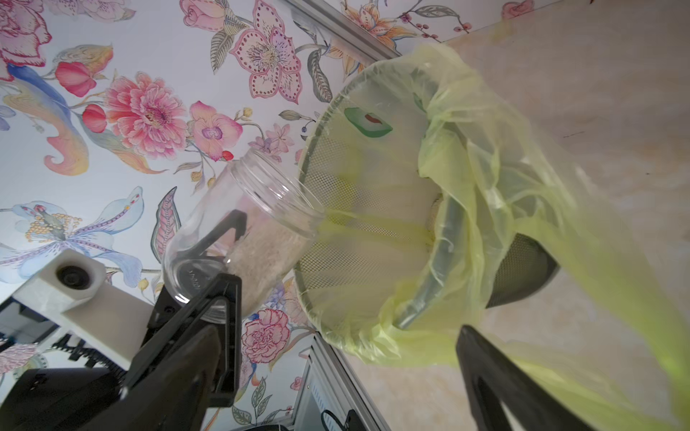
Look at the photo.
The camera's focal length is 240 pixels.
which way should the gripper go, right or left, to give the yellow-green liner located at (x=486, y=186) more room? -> Left.
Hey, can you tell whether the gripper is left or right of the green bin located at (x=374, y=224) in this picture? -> Left.
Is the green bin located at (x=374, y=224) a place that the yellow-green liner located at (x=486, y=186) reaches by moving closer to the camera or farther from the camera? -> Farther.
